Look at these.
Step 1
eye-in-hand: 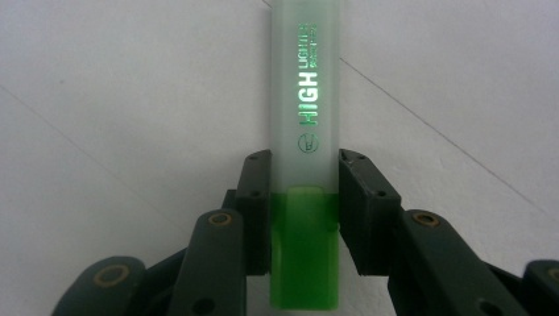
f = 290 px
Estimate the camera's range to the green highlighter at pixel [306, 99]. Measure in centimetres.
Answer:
8.8 centimetres
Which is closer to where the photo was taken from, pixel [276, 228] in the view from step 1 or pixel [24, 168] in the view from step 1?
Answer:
pixel [276, 228] in the view from step 1
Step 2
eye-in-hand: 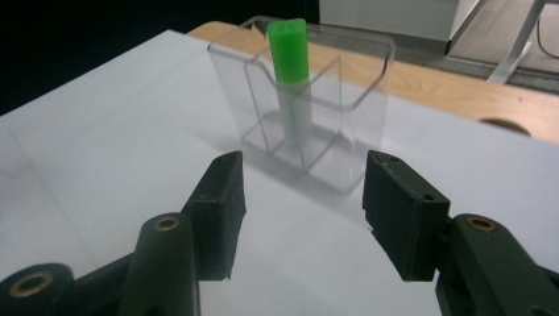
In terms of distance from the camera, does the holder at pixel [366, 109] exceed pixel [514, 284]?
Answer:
yes
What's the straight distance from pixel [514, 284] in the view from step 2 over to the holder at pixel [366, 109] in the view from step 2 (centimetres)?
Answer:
14.5 centimetres
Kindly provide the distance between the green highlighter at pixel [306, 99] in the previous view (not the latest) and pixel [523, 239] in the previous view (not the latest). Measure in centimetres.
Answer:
10.5 centimetres
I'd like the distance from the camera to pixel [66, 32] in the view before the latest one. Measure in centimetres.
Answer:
11.4 centimetres
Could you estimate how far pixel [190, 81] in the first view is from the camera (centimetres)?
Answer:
11.4 centimetres
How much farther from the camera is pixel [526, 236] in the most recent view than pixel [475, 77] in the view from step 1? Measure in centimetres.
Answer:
6.8 centimetres
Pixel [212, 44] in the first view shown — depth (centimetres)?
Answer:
11.5 centimetres
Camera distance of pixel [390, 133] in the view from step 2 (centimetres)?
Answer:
26.9 centimetres
